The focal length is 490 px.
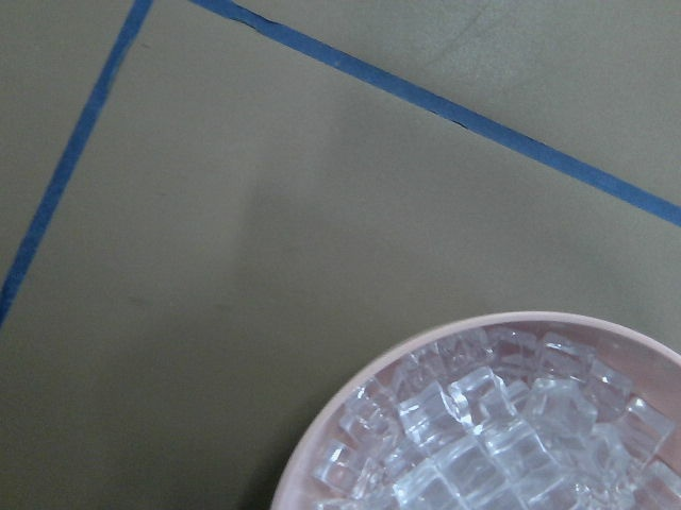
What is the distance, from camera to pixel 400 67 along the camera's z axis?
0.908 feet

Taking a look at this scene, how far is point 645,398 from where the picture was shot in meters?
0.227

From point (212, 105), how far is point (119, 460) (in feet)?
0.688

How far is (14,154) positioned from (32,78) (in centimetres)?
4.4

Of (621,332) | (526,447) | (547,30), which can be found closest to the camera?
(621,332)

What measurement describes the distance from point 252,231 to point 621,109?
220mm

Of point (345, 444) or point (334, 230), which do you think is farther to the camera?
point (334, 230)

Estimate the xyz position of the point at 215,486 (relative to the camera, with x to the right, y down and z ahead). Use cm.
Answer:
(-7.2, 13.3, 27.9)

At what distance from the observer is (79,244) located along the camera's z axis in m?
0.279

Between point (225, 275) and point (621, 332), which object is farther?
point (225, 275)

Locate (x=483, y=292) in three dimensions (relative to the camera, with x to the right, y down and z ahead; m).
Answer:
(0.080, 0.022, 0.279)

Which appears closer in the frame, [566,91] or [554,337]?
[554,337]

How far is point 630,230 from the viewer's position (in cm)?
27.9

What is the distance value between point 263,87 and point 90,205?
118 millimetres

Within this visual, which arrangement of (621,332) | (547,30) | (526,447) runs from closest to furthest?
(621,332) < (526,447) < (547,30)

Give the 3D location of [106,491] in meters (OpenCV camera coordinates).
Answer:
(-0.135, 0.137, 0.282)

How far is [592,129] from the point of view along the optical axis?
0.910ft

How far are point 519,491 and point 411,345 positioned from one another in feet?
0.332

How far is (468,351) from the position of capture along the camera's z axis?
231mm

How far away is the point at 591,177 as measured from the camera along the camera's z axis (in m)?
0.278

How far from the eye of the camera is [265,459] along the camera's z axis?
27.9 centimetres

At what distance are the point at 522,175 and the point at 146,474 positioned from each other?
27.4cm

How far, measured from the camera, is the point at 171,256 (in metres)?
0.279
